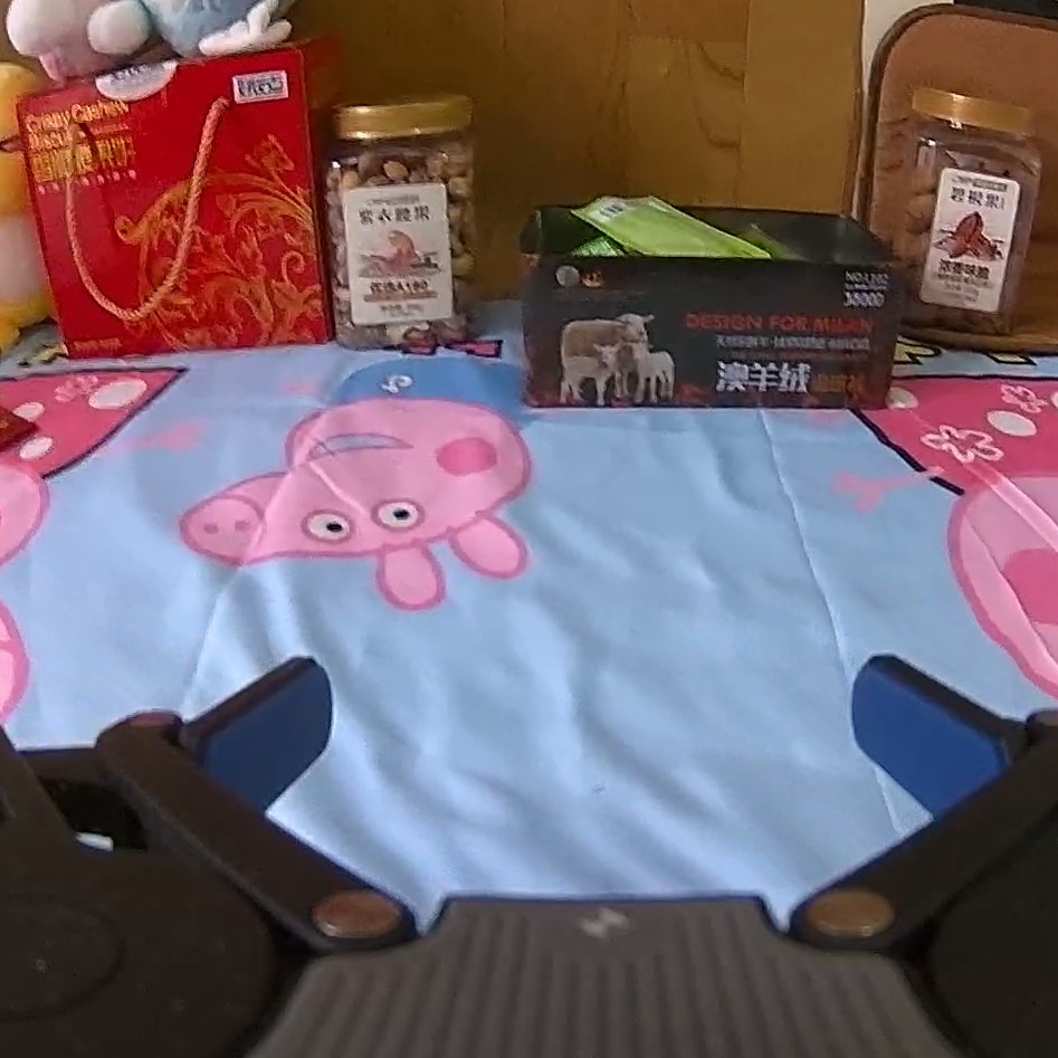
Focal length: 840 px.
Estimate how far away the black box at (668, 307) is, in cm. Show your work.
Actual span ≈ 19.9 cm
Opposite edges: (522, 307), (903, 309)
Span in the image = √((903 − 522)² + (309 − 307)²) = 381 px
Depth = focal length × actual span ÷ span in the image = 840 × 19.9 ÷ 381 = 43.9 cm
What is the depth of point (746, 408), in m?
0.439
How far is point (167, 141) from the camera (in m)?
0.428
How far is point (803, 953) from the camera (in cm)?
5.4
